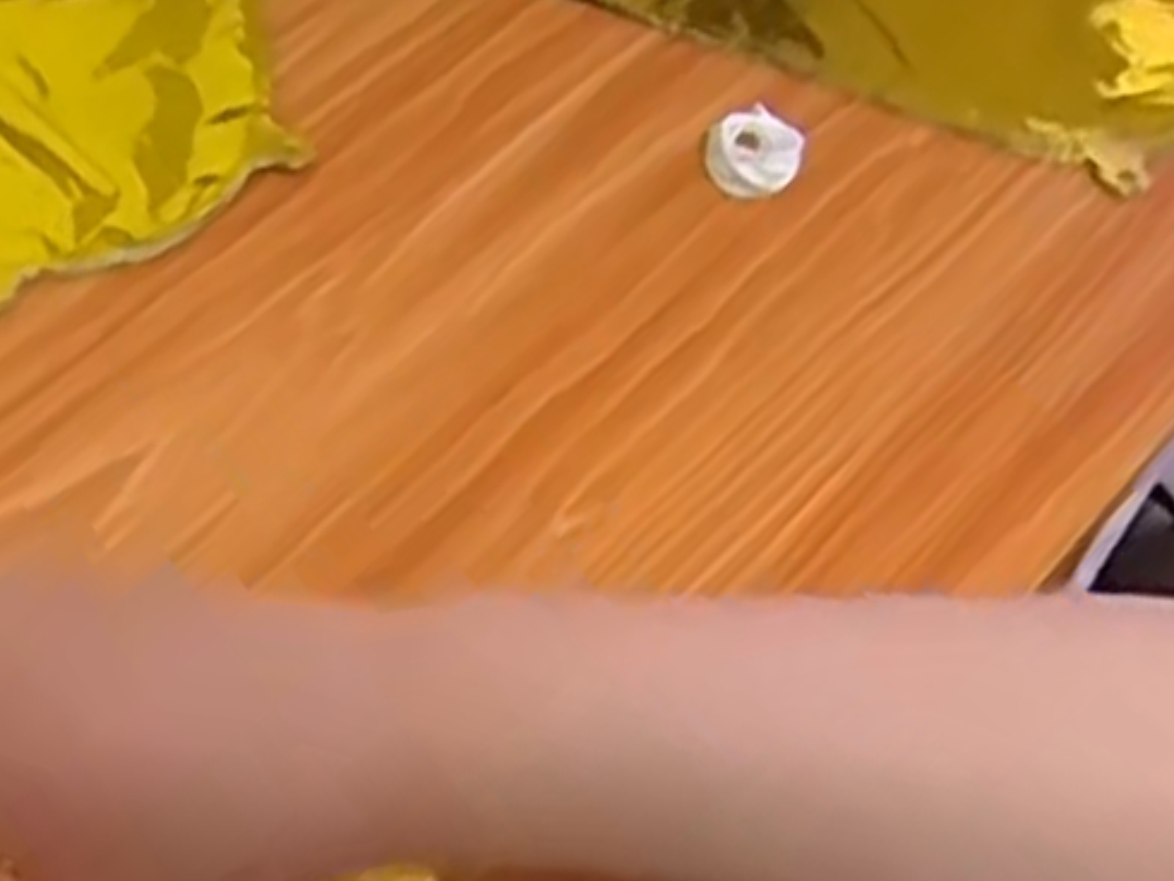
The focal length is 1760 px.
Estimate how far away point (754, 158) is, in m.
0.54
